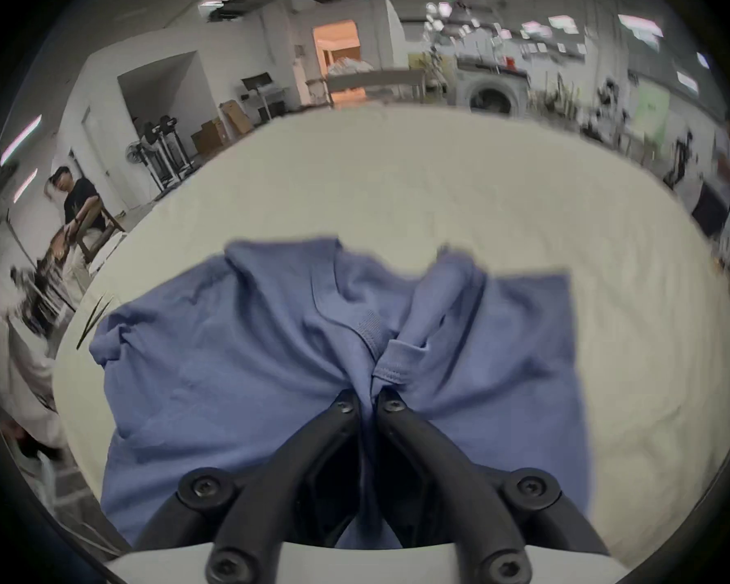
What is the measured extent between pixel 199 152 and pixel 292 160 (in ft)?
18.888

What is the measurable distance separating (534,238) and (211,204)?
0.467m

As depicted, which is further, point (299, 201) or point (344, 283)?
point (299, 201)

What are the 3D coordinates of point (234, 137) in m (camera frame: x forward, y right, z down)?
(3.806, -2.870, -3.392)

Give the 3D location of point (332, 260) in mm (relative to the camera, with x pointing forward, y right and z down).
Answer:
(198, -28, -27)

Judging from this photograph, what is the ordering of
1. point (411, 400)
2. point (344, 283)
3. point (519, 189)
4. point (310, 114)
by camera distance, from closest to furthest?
point (411, 400) → point (344, 283) → point (519, 189) → point (310, 114)

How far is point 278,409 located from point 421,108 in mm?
910

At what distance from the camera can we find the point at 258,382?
16.2cm

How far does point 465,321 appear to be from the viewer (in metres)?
0.174

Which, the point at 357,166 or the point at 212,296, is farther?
the point at 357,166

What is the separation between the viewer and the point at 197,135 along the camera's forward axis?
340.2cm

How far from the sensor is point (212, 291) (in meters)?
0.207

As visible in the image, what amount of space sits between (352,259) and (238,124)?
5629mm

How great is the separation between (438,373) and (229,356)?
17.0 centimetres

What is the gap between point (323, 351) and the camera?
167 millimetres

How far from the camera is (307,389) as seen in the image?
0.521ft

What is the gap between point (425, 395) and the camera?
149mm

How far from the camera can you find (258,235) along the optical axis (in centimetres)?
24.2

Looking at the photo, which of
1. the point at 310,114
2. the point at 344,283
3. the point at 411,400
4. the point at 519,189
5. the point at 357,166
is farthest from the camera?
the point at 310,114

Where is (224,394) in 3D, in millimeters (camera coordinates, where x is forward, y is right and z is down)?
(155, -115, 84)

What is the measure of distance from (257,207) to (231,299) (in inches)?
5.99

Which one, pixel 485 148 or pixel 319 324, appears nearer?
pixel 319 324

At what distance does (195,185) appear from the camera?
0.415 meters
